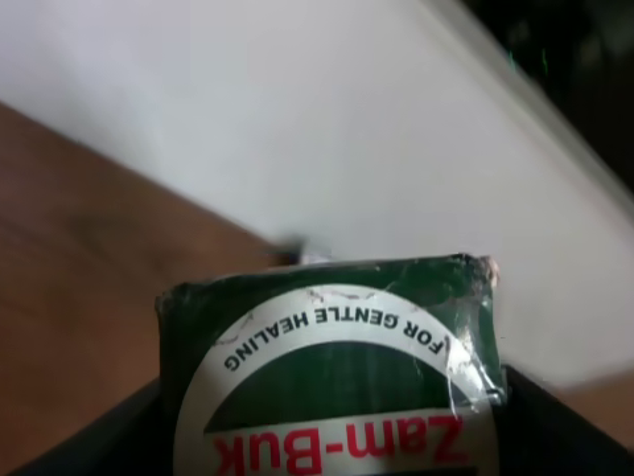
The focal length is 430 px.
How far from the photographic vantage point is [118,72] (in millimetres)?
442

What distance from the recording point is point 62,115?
487 millimetres

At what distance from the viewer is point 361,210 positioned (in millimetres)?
569

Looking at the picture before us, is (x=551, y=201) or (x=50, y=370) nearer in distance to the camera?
(x=50, y=370)

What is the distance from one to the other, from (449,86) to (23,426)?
0.491 meters

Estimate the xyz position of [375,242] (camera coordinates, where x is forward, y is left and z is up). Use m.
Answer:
(0.617, -0.085, -0.007)

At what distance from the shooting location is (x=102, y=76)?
44.6 centimetres

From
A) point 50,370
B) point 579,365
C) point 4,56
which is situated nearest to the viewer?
point 50,370

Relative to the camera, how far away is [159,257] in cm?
50.9

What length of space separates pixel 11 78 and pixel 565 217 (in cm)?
67.6

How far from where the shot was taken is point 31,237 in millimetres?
430

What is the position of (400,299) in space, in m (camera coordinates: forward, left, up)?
(0.076, -0.015, -0.011)

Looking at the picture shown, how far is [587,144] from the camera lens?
55.9 cm

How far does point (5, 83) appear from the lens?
460 millimetres

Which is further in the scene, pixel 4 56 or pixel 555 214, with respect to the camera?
pixel 555 214

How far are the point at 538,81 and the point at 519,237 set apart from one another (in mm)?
208

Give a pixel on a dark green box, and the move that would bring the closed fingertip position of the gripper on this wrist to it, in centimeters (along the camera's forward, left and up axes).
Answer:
(332, 344), offset (-2.0, 0.0, 1.5)

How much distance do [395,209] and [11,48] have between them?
45.0cm
